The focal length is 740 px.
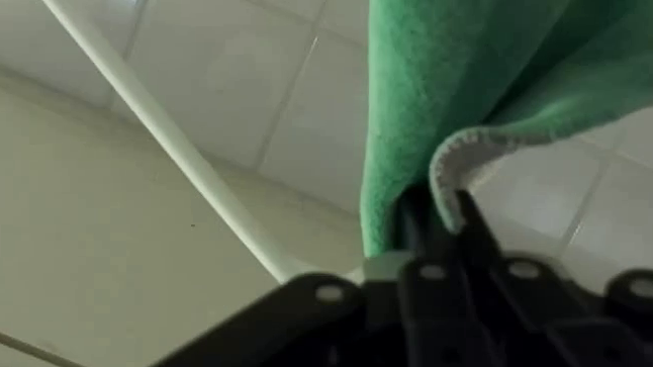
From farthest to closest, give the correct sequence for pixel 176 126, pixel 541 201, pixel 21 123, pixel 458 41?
pixel 541 201 > pixel 176 126 > pixel 21 123 > pixel 458 41

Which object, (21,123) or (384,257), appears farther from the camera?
(21,123)

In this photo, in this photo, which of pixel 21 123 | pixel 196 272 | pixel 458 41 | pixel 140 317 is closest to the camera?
pixel 458 41

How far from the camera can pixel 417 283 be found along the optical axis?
12.3cm

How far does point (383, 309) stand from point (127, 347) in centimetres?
16.4

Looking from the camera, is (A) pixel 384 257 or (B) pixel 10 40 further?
(B) pixel 10 40

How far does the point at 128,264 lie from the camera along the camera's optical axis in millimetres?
326

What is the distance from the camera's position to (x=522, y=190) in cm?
51.4

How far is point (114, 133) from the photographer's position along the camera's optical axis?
1.609 feet

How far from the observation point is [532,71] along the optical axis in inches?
6.38

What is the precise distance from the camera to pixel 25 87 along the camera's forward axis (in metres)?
0.491

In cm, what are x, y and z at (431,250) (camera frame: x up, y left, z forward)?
(-1.2, -1.9, 13.7)

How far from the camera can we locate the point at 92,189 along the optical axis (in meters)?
0.386

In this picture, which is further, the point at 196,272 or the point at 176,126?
the point at 176,126

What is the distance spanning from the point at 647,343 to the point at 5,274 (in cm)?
22.9

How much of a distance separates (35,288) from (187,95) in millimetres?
241

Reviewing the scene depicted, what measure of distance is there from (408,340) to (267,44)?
15.77 inches

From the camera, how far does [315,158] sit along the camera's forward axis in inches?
19.78

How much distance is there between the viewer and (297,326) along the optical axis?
110mm

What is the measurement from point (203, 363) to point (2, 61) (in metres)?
0.447

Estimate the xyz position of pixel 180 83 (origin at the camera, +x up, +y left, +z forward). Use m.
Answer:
(0.067, 0.098, 0.490)

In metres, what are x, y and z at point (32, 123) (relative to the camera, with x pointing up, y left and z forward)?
(0.036, 0.177, 0.440)

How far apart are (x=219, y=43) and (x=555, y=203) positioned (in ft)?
0.831
